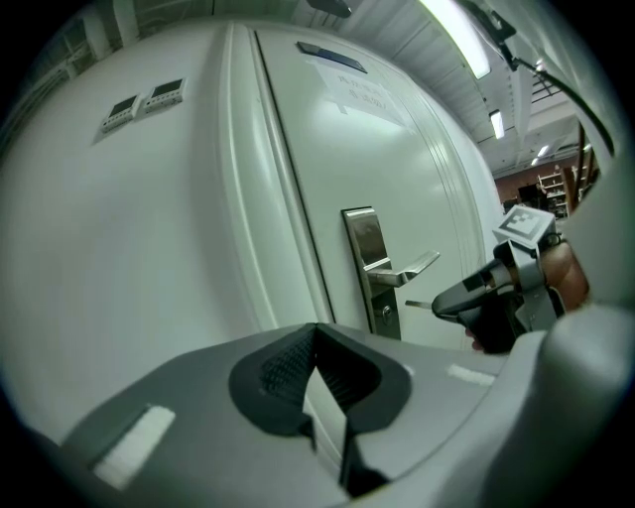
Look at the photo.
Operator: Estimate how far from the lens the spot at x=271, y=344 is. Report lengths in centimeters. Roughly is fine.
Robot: about 7 cm
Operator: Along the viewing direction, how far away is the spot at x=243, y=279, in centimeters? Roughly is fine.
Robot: about 17 cm
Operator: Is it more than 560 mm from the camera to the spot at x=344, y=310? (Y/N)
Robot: N
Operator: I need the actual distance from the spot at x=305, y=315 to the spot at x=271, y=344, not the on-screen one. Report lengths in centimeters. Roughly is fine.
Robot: about 13 cm
